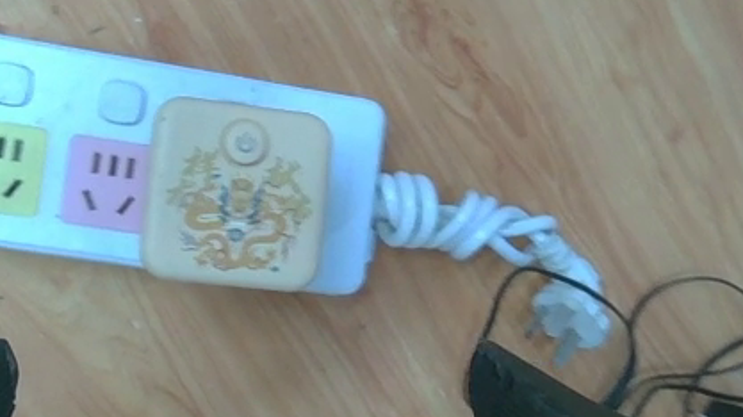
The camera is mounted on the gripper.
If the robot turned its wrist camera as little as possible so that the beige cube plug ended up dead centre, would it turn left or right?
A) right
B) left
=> B)
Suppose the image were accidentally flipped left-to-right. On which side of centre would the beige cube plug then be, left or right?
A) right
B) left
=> A)
